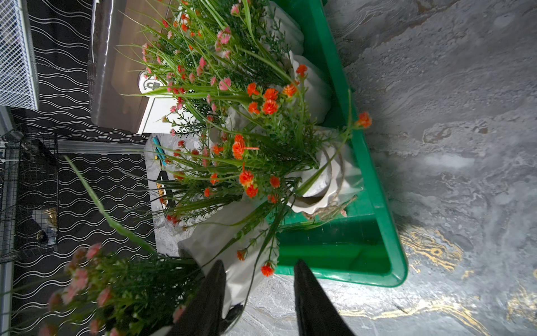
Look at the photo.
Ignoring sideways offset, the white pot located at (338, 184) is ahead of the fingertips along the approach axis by 0.09 metres.
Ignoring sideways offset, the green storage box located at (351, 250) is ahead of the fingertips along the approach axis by 0.10 metres.
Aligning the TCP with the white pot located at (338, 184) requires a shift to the right.
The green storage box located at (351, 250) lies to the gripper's right.
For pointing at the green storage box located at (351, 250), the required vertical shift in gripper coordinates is down.
